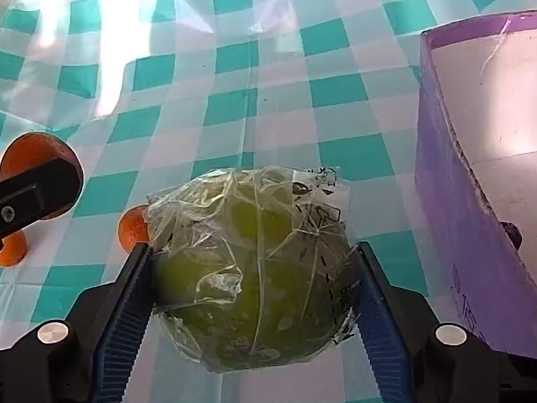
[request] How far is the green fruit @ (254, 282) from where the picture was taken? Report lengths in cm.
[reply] It's about 9.2cm away.
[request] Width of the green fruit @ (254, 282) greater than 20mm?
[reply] yes
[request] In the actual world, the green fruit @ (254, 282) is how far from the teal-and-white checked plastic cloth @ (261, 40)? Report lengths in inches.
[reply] Roughly 19.2in in a straight line.
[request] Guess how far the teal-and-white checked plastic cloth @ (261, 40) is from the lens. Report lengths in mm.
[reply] Roughly 547mm from the viewpoint.
